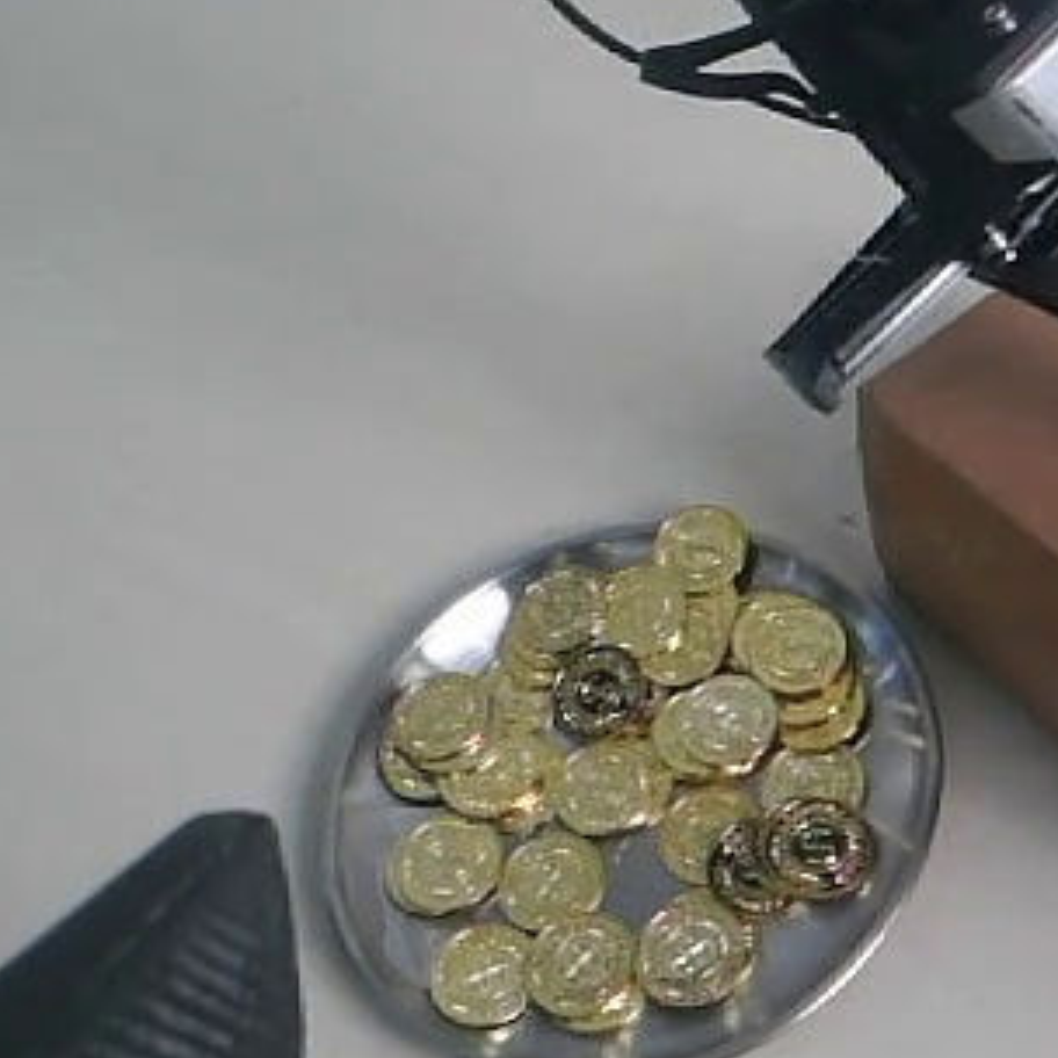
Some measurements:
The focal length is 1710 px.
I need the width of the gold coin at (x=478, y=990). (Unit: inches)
My estimate is 1.1 in.
